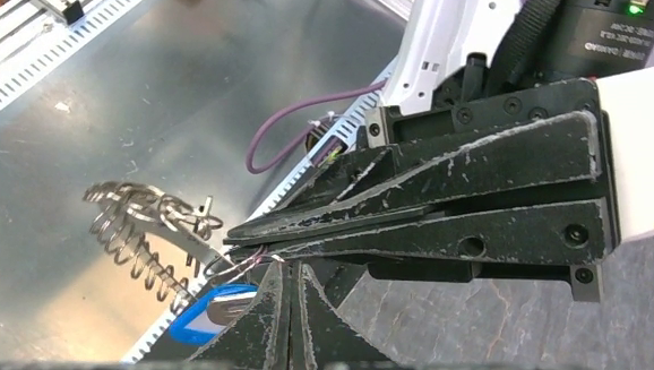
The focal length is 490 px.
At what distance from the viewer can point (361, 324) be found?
59.0 cm

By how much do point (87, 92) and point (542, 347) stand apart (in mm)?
682

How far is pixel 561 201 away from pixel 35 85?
0.673m

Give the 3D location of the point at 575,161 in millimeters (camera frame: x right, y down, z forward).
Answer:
(79, -7, 161)

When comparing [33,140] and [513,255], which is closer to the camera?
[513,255]

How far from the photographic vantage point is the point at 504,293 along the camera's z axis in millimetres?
641

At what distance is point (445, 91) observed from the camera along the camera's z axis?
0.336m

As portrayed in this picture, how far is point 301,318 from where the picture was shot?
0.323ft

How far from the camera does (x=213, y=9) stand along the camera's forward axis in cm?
73.5

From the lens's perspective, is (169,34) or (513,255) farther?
(169,34)

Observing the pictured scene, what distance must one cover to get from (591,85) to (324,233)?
0.100m

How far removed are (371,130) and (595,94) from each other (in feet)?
0.300

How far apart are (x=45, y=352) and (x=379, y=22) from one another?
25.58 inches

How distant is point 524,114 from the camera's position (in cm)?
17.9

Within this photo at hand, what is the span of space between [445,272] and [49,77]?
635mm

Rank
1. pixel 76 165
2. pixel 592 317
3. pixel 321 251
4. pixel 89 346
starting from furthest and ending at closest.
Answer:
pixel 592 317
pixel 76 165
pixel 89 346
pixel 321 251

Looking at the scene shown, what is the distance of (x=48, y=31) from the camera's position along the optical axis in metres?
0.668

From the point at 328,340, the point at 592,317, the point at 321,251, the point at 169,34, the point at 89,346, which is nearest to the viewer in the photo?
the point at 328,340

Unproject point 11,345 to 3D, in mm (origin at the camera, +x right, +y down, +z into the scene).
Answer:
(-348, 177, 504)

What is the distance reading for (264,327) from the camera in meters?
0.093

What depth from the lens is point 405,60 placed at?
1.638ft

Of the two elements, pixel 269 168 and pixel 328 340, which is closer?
pixel 328 340

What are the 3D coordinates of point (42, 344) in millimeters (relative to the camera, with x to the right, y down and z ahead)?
(-317, 177, 511)
